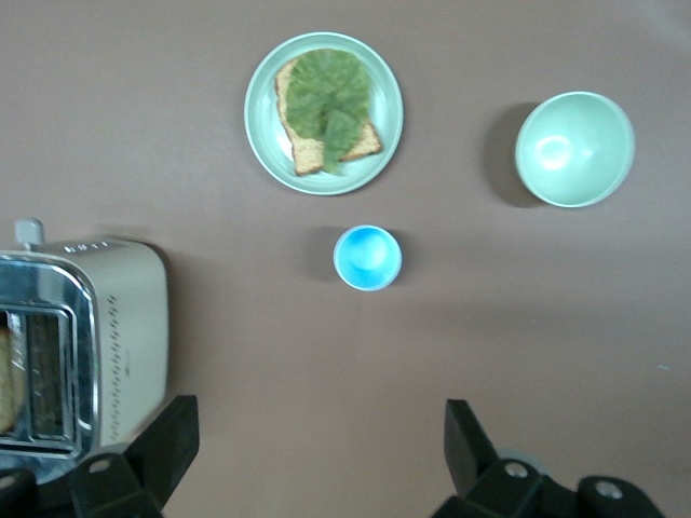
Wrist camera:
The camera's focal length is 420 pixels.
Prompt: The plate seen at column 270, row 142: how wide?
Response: About 20.1 centimetres

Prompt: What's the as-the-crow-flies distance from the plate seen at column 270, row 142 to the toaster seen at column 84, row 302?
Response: About 28.5 centimetres

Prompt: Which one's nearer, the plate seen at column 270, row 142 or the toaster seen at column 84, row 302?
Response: The toaster

